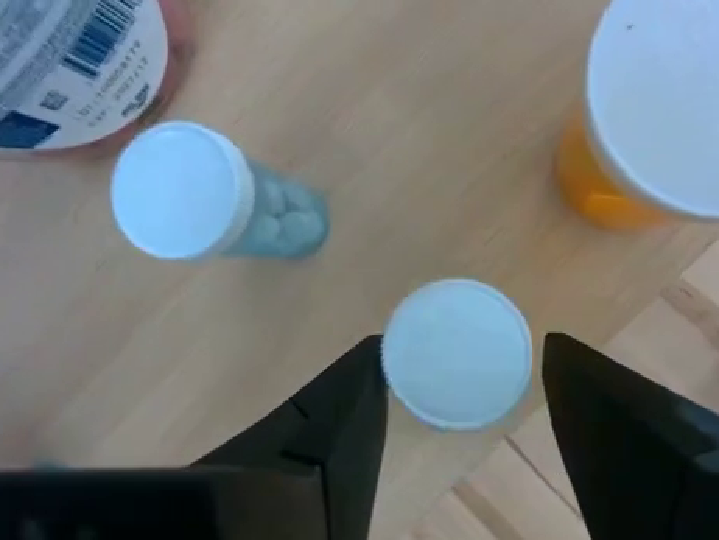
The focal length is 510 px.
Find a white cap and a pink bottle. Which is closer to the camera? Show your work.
White cap: pixel (458, 341), depth ≈ 9.2 cm
Pink bottle: pixel (61, 70), depth ≈ 12.1 cm
Depths: 9.2 < 12.1
Closer to the camera: white cap
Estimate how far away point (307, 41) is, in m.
0.15
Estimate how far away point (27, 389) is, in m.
0.16
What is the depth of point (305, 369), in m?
0.15
